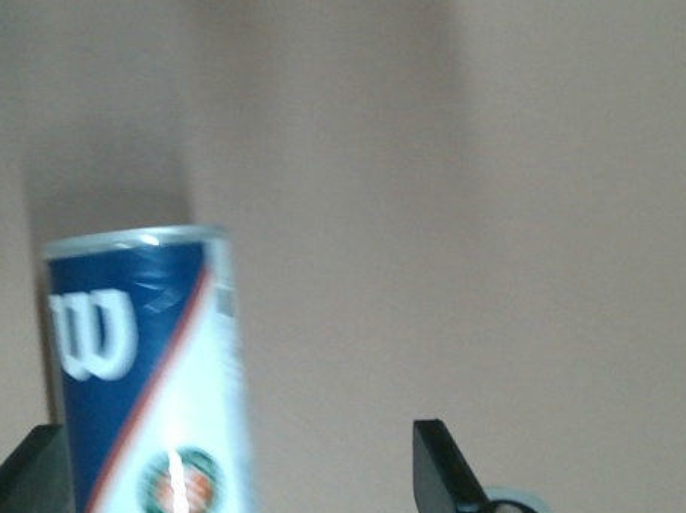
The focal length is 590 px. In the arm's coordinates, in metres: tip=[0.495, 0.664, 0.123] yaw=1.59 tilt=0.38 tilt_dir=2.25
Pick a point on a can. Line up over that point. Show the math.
Can: pixel (141, 300)
Spot straight below the gripper: (205, 397)
Offset right in the picture ≈ -0.023 m
Offset up in the picture ≈ 0.035 m
Picture right, in the arm's axes = (cos(yaw), sin(yaw)) = (cos(1.59), sin(1.59)) = (-0.019, 1.000)
Picture up, in the arm's axes = (-sin(yaw), cos(yaw)) = (-1.000, -0.019)
Move = offset right * picture right + offset up * picture up = -0.023 * (-0.019, 1.000) + 0.035 * (-1.000, -0.019) = (-0.035, -0.024) m
New position = tip + move = (0.495, 0.664) + (-0.035, -0.024) = (0.460, 0.640) m
Length of the move = sqrt((-0.035)^2 + (-0.024)^2) = 0.042 m
Lined up before the move (within 0.02 m)? 0.042 >= 0.02, so no
